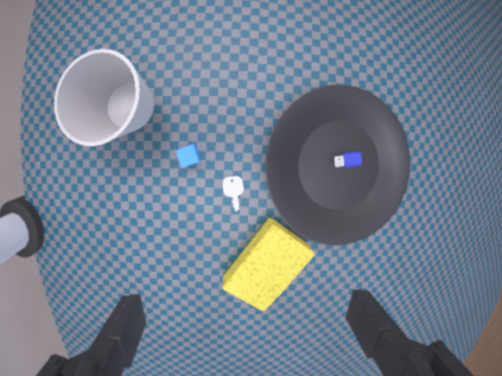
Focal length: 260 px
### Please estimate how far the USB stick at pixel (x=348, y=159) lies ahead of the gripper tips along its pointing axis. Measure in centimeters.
It's 18 cm.

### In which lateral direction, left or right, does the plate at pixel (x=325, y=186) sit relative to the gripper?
Right!

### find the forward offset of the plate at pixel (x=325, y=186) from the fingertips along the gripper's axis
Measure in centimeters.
19 cm more.

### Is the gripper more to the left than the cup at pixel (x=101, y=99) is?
no

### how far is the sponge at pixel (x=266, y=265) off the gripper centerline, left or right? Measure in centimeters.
From here, 3 cm right.

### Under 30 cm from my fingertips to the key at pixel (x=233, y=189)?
yes

